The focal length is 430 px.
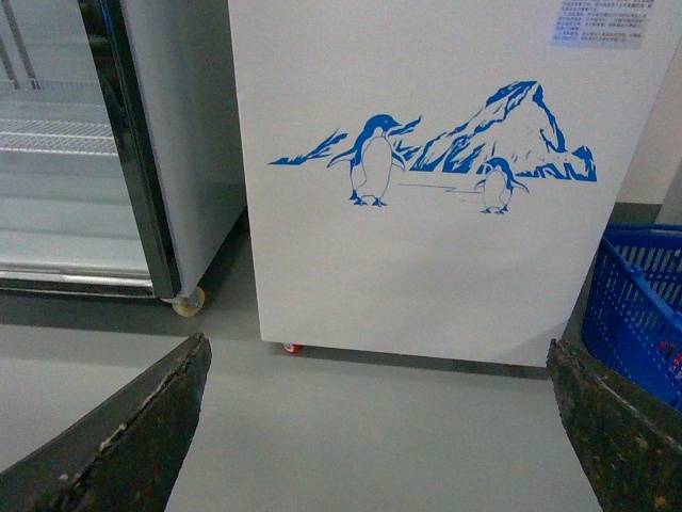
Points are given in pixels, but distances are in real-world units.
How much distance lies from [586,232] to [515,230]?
91mm

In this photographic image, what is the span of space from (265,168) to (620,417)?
525 mm

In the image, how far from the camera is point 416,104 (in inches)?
19.49

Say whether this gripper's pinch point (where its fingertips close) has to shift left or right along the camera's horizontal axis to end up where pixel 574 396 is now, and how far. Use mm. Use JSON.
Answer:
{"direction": "right", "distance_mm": 40}

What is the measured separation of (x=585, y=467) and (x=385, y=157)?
0.477 metres

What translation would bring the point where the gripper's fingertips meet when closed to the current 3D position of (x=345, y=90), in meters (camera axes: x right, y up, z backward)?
(-0.003, 0.222, -0.394)

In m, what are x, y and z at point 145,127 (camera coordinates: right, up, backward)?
(-0.259, 0.179, -0.561)

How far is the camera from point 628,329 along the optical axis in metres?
0.672

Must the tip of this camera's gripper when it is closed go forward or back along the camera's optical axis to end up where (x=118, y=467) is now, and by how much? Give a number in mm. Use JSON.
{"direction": "back", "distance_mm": 35}

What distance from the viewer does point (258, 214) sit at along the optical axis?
0.594m

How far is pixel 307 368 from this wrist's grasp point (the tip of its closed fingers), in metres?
0.685

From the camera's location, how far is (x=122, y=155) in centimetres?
57.5

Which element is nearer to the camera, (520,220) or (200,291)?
(520,220)

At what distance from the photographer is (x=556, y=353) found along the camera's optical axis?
97 millimetres

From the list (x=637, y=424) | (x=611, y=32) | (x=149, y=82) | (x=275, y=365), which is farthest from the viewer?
(x=275, y=365)

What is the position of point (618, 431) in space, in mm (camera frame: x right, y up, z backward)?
(50, -31, -76)

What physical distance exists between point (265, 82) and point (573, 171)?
387 mm

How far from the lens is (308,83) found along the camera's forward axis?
49.7 centimetres

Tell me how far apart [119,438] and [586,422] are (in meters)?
0.086

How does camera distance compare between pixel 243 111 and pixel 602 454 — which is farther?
pixel 243 111

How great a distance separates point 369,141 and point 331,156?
51 millimetres

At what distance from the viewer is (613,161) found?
50.3cm

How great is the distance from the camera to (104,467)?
63mm

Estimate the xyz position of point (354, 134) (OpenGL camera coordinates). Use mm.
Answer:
(17, 156, -521)

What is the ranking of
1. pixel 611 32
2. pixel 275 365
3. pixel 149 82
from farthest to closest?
pixel 275 365, pixel 149 82, pixel 611 32

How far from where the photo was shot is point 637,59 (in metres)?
0.451

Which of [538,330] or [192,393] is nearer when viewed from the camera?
[192,393]
